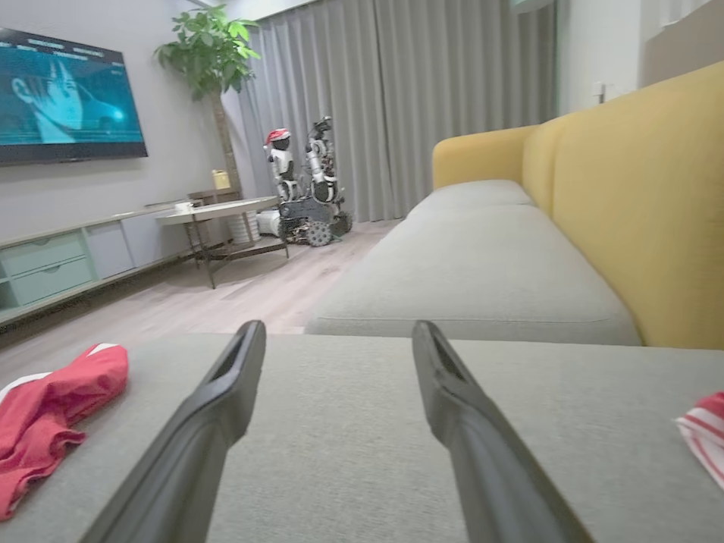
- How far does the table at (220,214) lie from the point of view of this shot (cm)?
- 221 cm
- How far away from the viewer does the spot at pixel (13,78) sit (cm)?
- 193 cm
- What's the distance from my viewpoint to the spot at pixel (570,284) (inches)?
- 27 in
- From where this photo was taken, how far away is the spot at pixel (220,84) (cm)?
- 331 cm
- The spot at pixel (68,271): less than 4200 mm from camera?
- yes
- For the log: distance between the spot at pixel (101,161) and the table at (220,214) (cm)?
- 106 cm
